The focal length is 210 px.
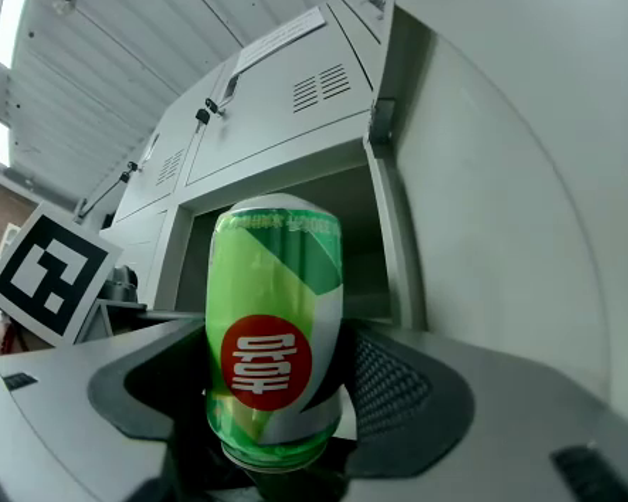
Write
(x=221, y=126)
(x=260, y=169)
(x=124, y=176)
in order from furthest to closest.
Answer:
(x=124, y=176) > (x=221, y=126) > (x=260, y=169)

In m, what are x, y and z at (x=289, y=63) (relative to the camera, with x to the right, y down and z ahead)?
(-0.026, -0.276, 0.241)

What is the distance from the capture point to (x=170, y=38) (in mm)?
867

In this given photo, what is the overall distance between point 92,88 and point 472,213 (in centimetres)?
276.8

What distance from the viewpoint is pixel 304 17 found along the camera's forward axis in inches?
11.40

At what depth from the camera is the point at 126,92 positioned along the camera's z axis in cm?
115.7

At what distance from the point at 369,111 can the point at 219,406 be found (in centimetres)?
21.5

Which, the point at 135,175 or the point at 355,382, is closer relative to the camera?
the point at 355,382

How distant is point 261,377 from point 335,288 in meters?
0.043

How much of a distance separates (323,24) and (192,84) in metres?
1.727

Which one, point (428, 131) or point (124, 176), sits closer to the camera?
point (428, 131)

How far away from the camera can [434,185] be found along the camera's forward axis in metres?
0.092

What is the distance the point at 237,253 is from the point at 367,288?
464 millimetres

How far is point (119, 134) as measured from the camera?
5.047ft

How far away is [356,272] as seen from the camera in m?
0.520

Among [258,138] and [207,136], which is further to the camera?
[207,136]

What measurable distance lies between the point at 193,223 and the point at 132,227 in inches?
6.06

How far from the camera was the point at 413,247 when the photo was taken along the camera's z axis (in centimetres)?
11.7

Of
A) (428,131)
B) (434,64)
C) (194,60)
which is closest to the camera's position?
(434,64)

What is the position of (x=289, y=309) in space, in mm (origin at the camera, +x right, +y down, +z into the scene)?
(-8, 20, 73)

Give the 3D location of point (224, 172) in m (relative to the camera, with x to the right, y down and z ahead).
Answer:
(-0.101, -0.089, 0.218)

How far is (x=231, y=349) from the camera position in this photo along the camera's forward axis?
0.071 meters

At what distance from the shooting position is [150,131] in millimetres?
1592
